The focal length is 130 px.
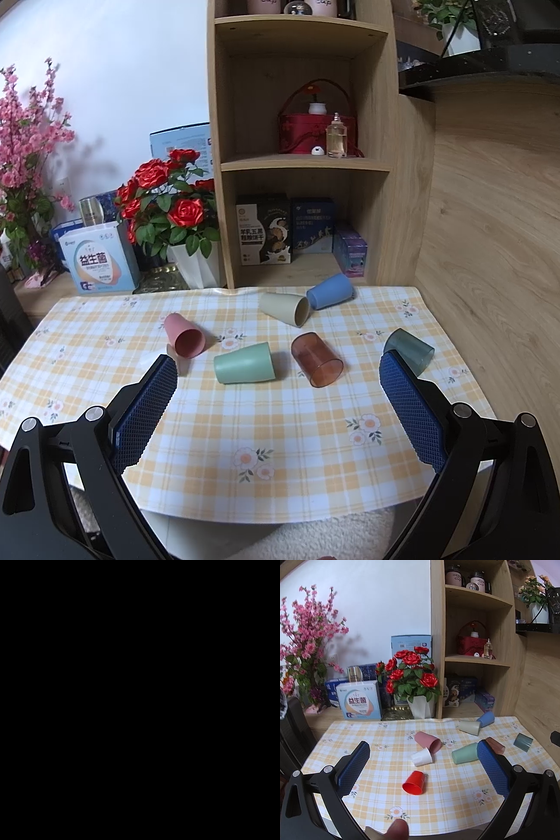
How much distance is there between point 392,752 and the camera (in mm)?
530

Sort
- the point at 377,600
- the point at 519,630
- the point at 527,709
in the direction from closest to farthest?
the point at 519,630
the point at 527,709
the point at 377,600

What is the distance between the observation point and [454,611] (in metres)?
0.792

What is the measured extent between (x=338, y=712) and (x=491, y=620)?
1.341m

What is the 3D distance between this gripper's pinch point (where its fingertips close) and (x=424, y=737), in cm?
42.4

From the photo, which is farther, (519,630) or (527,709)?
(527,709)

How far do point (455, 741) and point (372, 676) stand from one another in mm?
633

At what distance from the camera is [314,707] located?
3.007 feet

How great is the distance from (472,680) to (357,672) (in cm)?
83.3

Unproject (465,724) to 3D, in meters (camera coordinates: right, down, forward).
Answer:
(0.226, 0.125, 0.628)

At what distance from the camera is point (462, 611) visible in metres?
0.790

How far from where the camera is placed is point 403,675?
1.862 ft

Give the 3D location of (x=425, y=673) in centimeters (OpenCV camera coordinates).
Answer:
(2.4, -12.0, 59.7)

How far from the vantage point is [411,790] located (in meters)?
0.354

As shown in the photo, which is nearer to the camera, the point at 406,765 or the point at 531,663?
the point at 406,765

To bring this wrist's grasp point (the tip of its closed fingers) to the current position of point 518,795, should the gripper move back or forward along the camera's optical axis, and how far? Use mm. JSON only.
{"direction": "back", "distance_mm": 88}

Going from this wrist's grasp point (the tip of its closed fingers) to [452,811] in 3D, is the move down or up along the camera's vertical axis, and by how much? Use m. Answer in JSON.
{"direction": "down", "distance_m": 0.296}

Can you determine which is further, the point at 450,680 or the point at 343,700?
the point at 450,680

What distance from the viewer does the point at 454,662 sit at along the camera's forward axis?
0.958 metres

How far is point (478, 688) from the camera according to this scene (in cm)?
98.7

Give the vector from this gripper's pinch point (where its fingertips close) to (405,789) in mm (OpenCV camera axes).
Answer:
(-52, 246, 222)

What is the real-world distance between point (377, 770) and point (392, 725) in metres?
0.302

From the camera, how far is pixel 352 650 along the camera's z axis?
903 mm

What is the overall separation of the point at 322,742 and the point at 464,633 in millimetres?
1128

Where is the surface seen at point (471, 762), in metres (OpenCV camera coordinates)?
(0.207, 0.253, 0.462)

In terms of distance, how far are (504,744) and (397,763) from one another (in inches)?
20.18

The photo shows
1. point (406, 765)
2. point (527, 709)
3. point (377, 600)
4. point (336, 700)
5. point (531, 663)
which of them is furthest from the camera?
point (336, 700)
